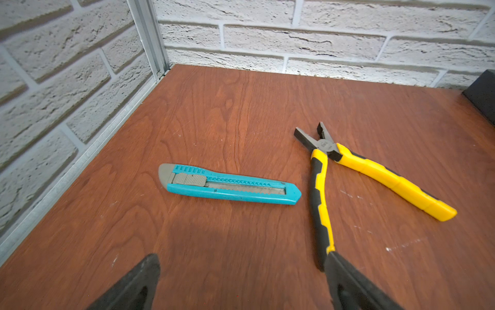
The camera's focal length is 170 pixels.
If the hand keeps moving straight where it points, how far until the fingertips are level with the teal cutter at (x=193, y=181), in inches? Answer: 3.8 inches
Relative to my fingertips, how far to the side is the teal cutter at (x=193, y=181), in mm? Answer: left by 54 millimetres
